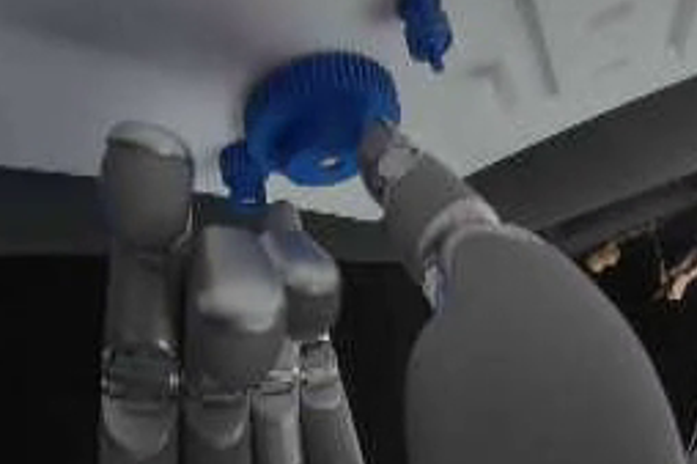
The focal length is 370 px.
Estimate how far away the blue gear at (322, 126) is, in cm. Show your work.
Actual size ~ 4.4 cm
Edge pixels: (322, 53), (322, 185)
Size in the image = 185 - 53 = 132 px
Depth = focal length * actual size / size in the image = 370 * 4.4 / 132 = 12.3 cm
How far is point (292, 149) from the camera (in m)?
0.125
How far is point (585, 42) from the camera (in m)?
0.119
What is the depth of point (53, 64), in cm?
7.2
